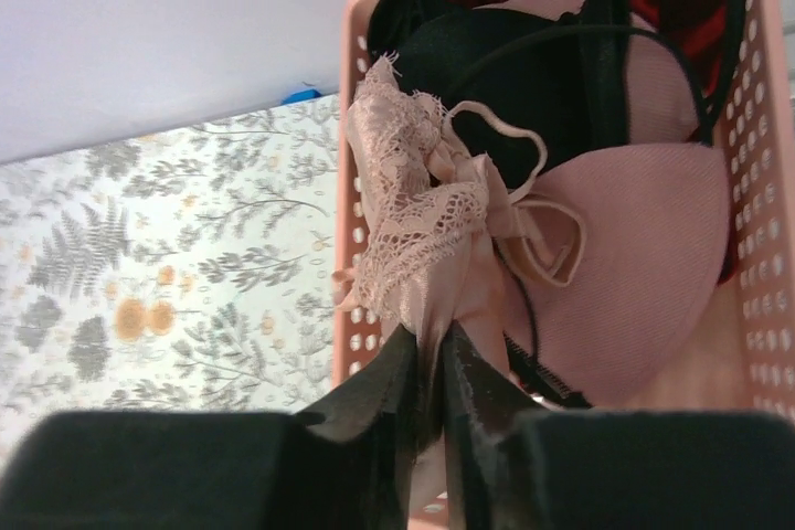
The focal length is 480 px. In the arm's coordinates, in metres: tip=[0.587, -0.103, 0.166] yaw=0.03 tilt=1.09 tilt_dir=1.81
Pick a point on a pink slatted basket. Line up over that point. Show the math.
Pink slatted basket: at (770, 277)
Where the gripper would land: (510, 339)
Error right in the picture ~ 0.115 m
Error up in the picture ~ 0.023 m
Picture right, in the arm's axes = (cos(yaw), sin(yaw)) = (cos(0.03), sin(0.03)) = (1.000, 0.030)
Picture up, in the arm's axes = (-sin(yaw), cos(yaw)) = (-0.030, 1.000)
Move = error right * picture right + error up * picture up = 0.115 * (1.000, 0.030) + 0.023 * (-0.030, 1.000) = (0.114, 0.026) m
Goal = tip + move = (0.587, -0.103) + (0.114, 0.026) = (0.701, -0.077) m
Length of the move = sqrt(0.114**2 + 0.026**2) = 0.117 m
Lined up before moving (within 0.02 m)? 0.117 >= 0.02, so no
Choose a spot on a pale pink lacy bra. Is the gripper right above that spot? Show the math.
Pale pink lacy bra: at (422, 220)
Where the gripper would land: (510, 339)
Error right in the picture ~ 0.008 m (as if seen from straight overhead; perspective puts the point's pixel left of the landing spot)
Error up in the picture ~ 0.028 m
Picture right, in the arm's axes = (cos(yaw), sin(yaw)) = (cos(0.03), sin(0.03)) = (1.000, 0.030)
Picture up, in the arm's axes = (-sin(yaw), cos(yaw)) = (-0.030, 1.000)
Move = error right * picture right + error up * picture up = 0.008 * (1.000, 0.030) + 0.028 * (-0.030, 1.000) = (0.007, 0.028) m
Goal = tip + move = (0.587, -0.103) + (0.007, 0.028) = (0.594, -0.075) m
Length of the move = sqrt(0.007**2 + 0.028**2) = 0.029 m
Lined up (within 0.02 m)? 0.029 >= 0.02, so no
